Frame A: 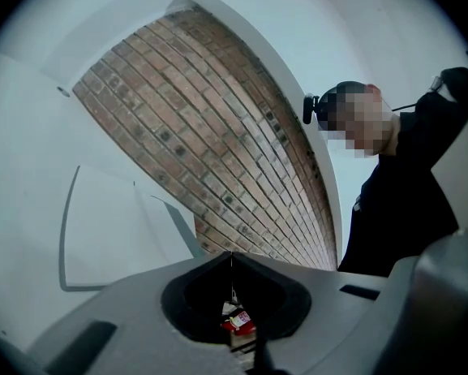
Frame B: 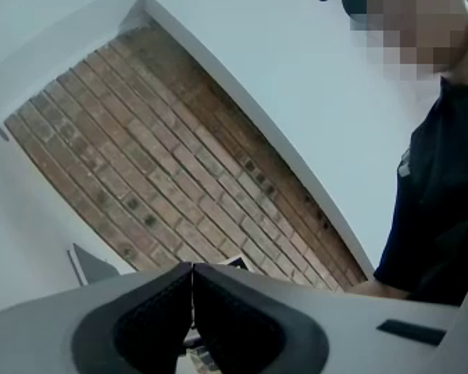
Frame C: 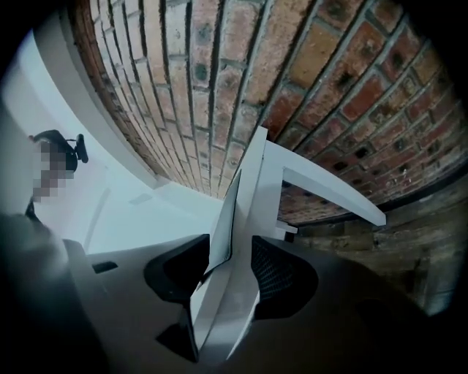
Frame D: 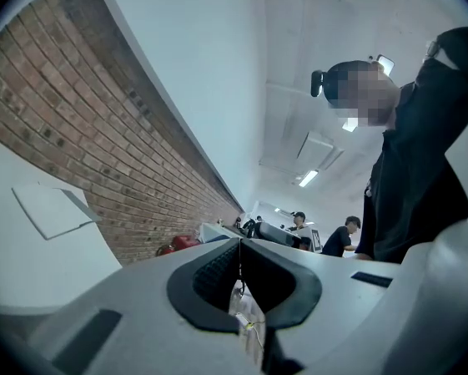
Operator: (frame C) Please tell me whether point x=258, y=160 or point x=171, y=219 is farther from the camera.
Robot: I'd go with point x=171, y=219.
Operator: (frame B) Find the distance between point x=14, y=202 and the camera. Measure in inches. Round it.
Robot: Roughly 10 inches from the viewpoint.
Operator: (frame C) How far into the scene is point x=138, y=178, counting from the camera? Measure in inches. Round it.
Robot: Depth: 26 inches.
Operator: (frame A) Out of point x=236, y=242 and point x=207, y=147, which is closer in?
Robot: Closer: point x=207, y=147
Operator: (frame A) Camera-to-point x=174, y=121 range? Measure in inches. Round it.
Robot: Approximately 15 inches.
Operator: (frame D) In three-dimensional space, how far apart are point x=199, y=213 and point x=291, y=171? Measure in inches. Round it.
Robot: Straight line: 125 inches.
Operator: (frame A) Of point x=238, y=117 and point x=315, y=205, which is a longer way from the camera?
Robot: Point x=315, y=205 sits farther back.
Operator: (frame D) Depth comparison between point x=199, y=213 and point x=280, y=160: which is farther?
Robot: Point x=280, y=160 is the farther one.
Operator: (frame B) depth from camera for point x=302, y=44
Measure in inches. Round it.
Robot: Looks like 32 inches.
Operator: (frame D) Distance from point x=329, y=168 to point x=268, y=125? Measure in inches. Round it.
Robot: I'd say 84 inches.
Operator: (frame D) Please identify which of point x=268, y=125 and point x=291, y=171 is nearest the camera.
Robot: Pretty sure it's point x=268, y=125.
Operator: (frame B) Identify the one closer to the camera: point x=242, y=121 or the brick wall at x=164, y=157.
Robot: Pretty sure it's the brick wall at x=164, y=157.
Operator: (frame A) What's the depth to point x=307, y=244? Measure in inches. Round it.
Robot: The camera is 37 inches from point x=307, y=244.
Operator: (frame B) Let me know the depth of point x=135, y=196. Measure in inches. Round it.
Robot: 24 inches.
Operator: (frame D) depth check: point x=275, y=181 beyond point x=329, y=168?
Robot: Yes
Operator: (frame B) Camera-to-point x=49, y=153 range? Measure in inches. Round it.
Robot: 19 inches or so.
